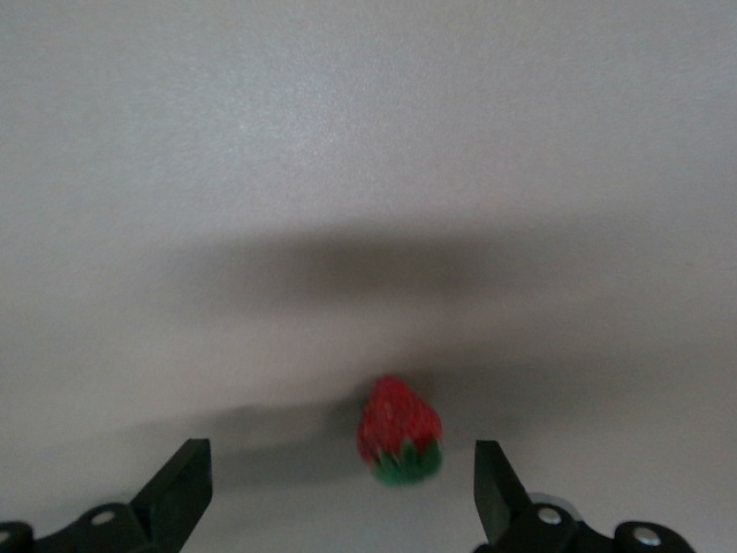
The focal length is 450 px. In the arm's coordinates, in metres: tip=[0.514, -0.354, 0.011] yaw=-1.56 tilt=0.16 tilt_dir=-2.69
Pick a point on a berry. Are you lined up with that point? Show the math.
Berry: pixel (399, 431)
Spot straight below the gripper: (343, 425)
Error right in the image ≈ 0.020 m
Error up in the image ≈ 0.009 m
Image right, in the arm's axes = (cos(yaw), sin(yaw)) = (cos(-1.56), sin(-1.56)) = (0.011, -1.000)
Image up, in the arm's axes = (-sin(yaw), cos(yaw)) = (1.000, 0.011)
Move = error right × image right + error up × image up = 0.020 × (0.011, -1.000) + 0.009 × (1.000, 0.011) = (0.009, -0.020) m
Target = tip + move = (0.514, -0.354) + (0.009, -0.020) = (0.523, -0.374) m
Distance to move = √(0.009² + (-0.020)²) = 0.022 m
Lined up (within 0.02 m)? 0.022 ≥ 0.02, so no
